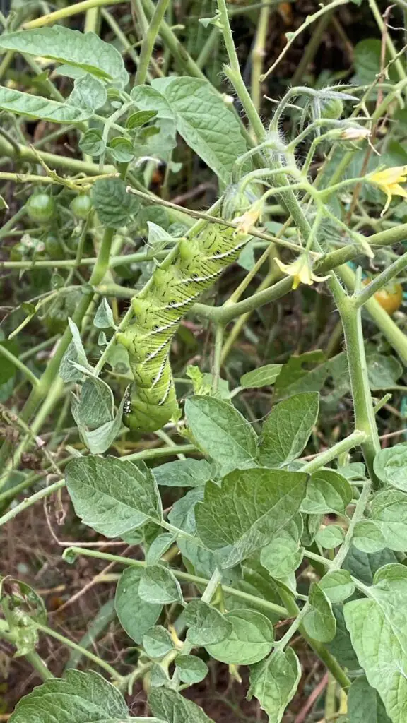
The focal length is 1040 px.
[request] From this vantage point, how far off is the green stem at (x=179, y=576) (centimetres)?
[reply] Approximately 42.4 cm
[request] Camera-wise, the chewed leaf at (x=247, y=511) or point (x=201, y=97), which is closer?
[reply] The chewed leaf at (x=247, y=511)
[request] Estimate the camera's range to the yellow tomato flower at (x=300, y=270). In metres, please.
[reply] Approximately 0.343 m
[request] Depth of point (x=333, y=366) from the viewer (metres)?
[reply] Approximately 0.596 m
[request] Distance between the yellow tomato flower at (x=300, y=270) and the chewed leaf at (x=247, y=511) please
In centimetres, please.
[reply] Approximately 8.2 cm
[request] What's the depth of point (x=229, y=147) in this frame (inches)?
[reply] Approximately 17.2 in
